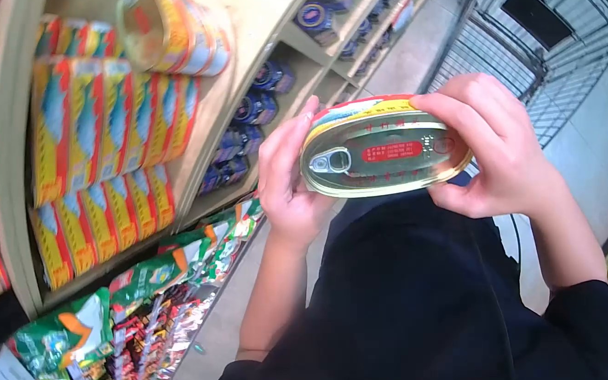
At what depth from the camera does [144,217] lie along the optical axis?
371 millimetres

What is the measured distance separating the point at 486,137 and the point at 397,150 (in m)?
0.07

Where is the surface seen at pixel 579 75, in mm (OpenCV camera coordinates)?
(808, -346, 474)

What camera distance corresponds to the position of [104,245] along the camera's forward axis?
0.30 metres

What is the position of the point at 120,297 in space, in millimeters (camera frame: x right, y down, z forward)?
(-315, 180, 380)

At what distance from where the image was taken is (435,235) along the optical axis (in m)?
0.34

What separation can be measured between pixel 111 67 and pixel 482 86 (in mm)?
330

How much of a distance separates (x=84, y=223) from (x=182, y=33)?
252 millimetres

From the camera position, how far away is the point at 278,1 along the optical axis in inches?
12.57

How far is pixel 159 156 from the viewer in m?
0.35

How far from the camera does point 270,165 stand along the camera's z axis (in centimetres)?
24.1

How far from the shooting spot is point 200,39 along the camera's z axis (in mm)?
276

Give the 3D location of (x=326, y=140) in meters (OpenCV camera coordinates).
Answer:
(0.017, -0.037, 0.209)

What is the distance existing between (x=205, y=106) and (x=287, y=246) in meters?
0.23

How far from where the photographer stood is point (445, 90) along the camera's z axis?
176mm

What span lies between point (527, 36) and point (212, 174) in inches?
40.88

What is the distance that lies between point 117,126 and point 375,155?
262mm

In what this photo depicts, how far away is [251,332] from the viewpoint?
373mm
